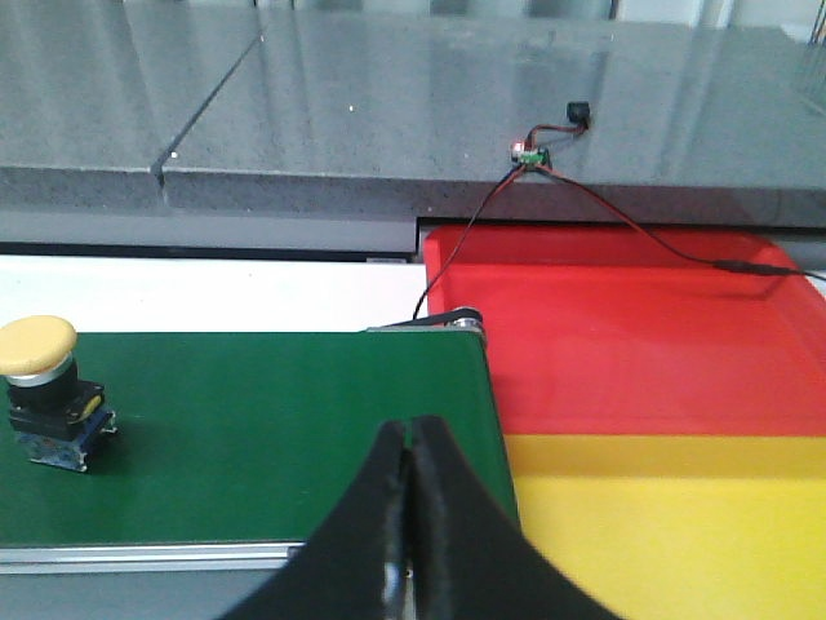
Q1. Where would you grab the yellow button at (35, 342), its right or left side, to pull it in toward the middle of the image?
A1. right

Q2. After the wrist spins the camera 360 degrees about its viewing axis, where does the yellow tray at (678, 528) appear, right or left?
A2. right

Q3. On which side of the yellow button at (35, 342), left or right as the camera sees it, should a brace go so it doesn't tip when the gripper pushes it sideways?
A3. left

